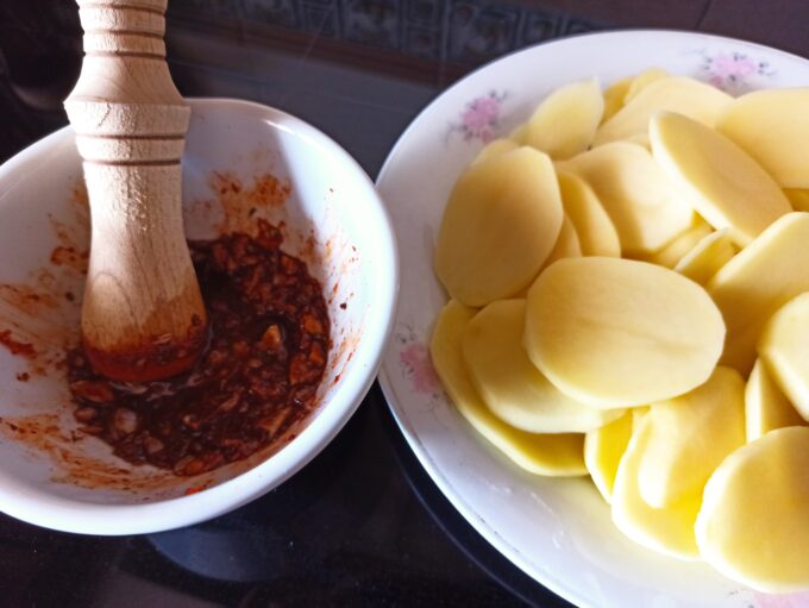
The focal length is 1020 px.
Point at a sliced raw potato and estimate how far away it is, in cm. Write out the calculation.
Location: (620, 331)
Edge pixels: (527, 317), (720, 345)
Apparent span = √((720 - 527)² + (345 - 317)²) = 195 px
Physical span ≈ 6.9 cm
Distance = focal length · physical span / apparent span = 1020 · 6.9 / 195 = 36.1 cm
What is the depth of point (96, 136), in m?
0.335
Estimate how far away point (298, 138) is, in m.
0.377
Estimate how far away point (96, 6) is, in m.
0.325
